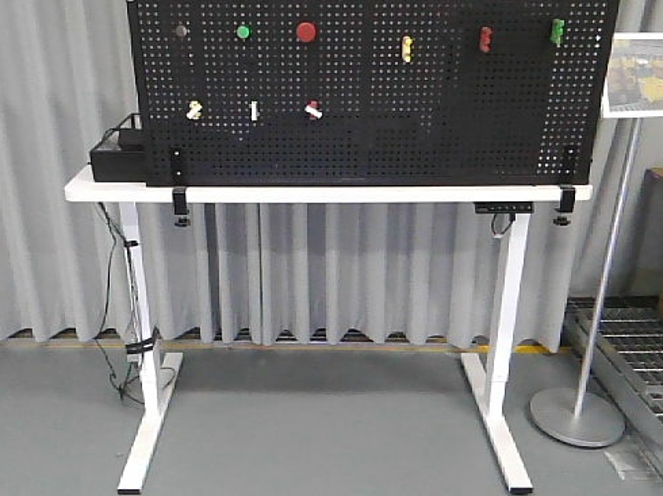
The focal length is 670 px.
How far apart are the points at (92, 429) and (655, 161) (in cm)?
207.8
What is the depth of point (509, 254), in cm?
182.9
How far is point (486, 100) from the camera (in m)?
1.45
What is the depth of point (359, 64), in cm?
136.3
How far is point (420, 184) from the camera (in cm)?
148.6
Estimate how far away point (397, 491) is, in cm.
185.0
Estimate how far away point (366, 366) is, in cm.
240.1
